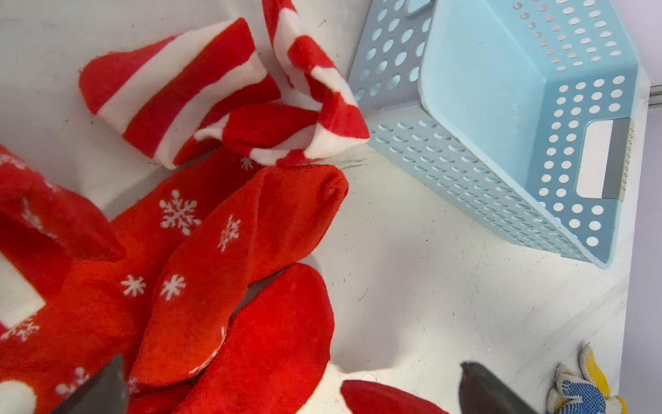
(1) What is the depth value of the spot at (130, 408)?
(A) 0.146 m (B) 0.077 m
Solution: (A)
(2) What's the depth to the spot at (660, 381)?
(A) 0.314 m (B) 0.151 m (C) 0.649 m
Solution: (C)
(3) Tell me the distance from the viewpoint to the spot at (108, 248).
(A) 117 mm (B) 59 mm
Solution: (A)
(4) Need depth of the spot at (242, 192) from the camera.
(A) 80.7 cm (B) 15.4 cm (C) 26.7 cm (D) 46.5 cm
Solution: (B)
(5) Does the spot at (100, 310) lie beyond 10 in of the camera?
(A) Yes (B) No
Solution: (B)
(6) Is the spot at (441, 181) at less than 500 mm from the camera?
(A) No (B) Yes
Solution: (B)
